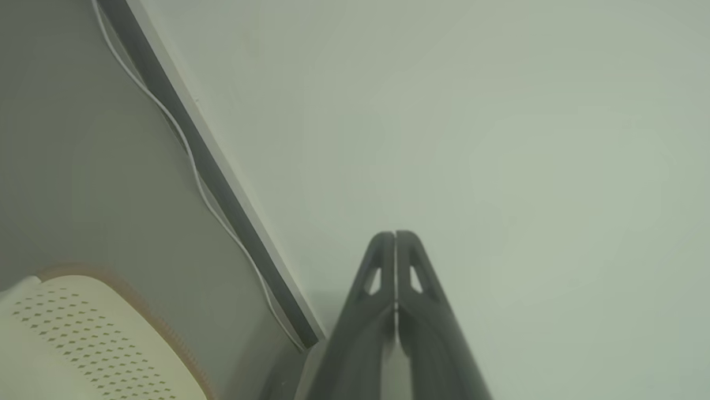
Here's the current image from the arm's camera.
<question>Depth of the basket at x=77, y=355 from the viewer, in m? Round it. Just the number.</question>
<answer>0.46</answer>
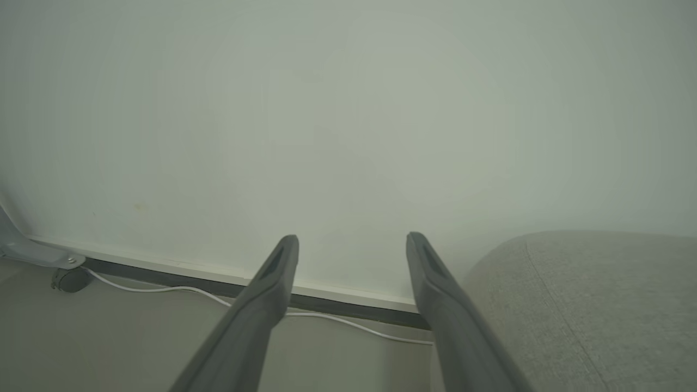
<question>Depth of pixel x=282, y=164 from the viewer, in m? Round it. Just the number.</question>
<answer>0.42</answer>
